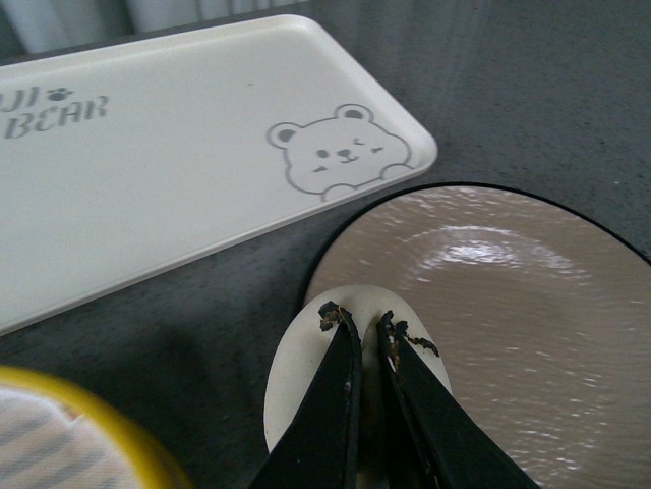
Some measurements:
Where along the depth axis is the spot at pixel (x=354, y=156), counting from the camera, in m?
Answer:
0.341 m
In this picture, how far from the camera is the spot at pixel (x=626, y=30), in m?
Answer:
0.524 m
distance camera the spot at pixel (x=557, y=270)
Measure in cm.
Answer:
25.0 cm
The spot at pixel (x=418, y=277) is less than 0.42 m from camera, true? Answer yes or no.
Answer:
Yes
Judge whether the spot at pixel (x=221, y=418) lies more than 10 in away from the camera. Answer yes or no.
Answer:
No
